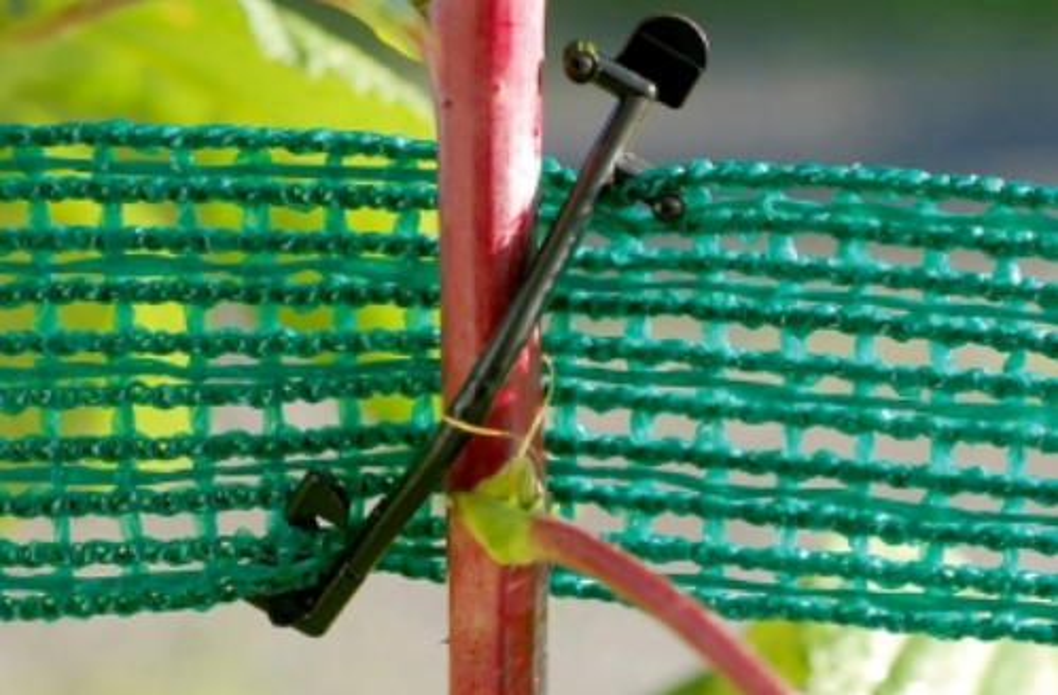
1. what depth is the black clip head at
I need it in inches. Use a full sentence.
The black clip head lies at roughly 8.4 in from the camera.
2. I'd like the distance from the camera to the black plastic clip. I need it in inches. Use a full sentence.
Seen from the camera, the black plastic clip lies at a depth of 8.4 in.
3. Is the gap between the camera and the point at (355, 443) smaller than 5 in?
No.
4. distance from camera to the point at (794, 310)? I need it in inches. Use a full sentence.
The point at (794, 310) sits 8.8 in from the camera.
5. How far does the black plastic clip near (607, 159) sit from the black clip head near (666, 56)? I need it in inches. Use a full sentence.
The distance of the black clip head near (666, 56) from the black plastic clip near (607, 159) is about 0.4 in.
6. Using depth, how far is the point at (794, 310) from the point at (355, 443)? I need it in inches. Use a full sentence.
The real-world distance between the point at (794, 310) and the point at (355, 443) is approximately 1.7 in.
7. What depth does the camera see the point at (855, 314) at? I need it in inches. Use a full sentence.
The point at (855, 314) appears at a camera distance of 8.8 in.
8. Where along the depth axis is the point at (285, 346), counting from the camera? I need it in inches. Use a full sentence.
Relative to the camera, the point at (285, 346) sits at a depth of 9.0 in.
